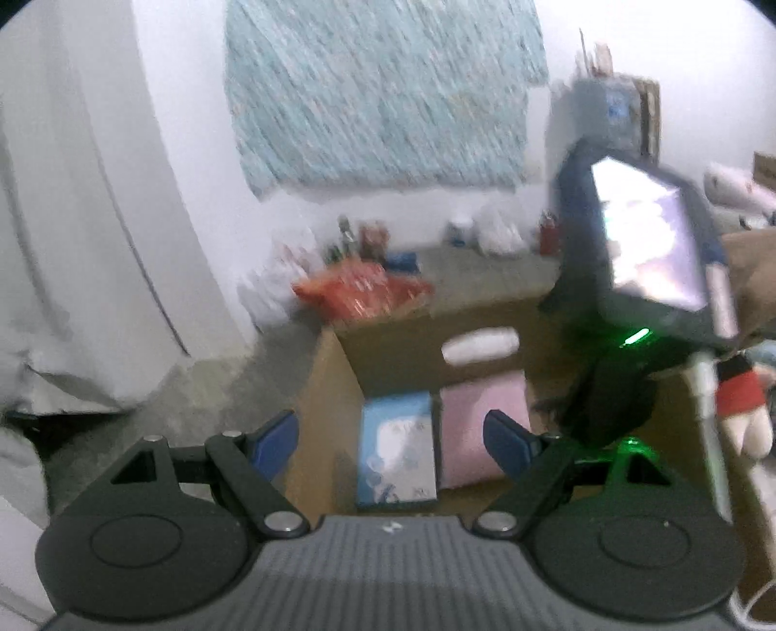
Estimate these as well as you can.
* **oval hand-hole position in the image:** (480, 343)
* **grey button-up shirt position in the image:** no grey button-up shirt in view
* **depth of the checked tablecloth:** checked tablecloth not visible
